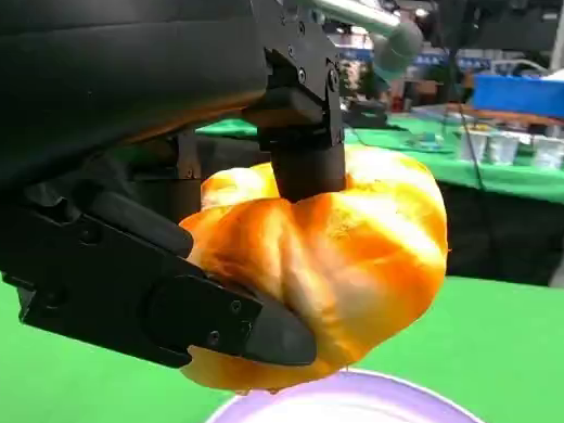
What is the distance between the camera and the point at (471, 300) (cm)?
Estimated at 48.0 cm.

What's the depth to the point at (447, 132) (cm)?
That's 121.3 cm.

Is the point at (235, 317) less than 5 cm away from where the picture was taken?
Nope

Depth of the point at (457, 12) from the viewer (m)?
Approximately 2.357 m.

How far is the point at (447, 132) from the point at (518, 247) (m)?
It comes to 0.444 m.

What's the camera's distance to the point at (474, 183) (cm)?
Its depth is about 86.7 cm.

